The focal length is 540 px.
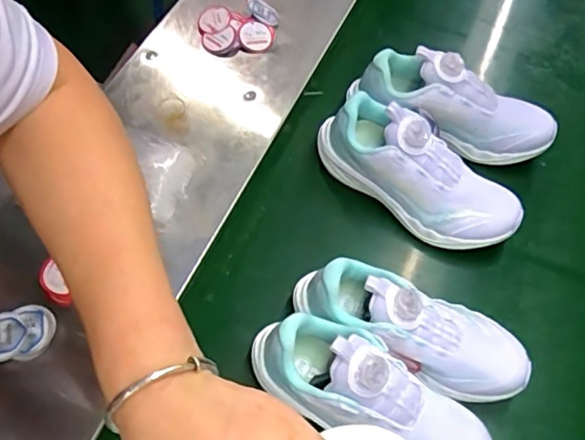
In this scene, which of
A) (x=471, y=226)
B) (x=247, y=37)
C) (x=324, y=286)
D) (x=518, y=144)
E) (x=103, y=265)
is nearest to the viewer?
(x=103, y=265)

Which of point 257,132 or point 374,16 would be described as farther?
point 374,16

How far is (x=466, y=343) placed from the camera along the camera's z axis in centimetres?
53.4

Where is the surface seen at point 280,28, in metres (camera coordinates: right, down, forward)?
(-0.017, -0.280, 0.789)

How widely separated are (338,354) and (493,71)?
569mm

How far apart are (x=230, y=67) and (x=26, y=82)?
1.515 ft

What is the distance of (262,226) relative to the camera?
66.2cm

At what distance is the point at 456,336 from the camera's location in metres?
0.529

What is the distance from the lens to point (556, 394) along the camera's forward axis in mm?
570

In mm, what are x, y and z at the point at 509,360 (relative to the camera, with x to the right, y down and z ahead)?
(215, 139, 533)

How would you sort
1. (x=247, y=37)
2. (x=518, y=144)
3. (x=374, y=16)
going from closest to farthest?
1. (x=518, y=144)
2. (x=247, y=37)
3. (x=374, y=16)

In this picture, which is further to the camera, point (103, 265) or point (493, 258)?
point (493, 258)

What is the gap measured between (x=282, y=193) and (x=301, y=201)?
2.7cm

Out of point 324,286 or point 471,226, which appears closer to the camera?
point 324,286

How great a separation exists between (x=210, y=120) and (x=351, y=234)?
24.5cm

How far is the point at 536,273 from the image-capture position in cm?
64.2

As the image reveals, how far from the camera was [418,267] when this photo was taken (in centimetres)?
62.8

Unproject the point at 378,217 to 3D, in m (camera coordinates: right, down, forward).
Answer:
(0.107, -0.003, 0.667)

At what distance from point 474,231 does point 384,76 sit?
220mm

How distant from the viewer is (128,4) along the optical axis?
6.520ft

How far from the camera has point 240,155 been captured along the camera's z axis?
68.1 centimetres

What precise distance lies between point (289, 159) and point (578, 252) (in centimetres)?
37.6

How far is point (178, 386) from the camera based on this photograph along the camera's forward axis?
278mm
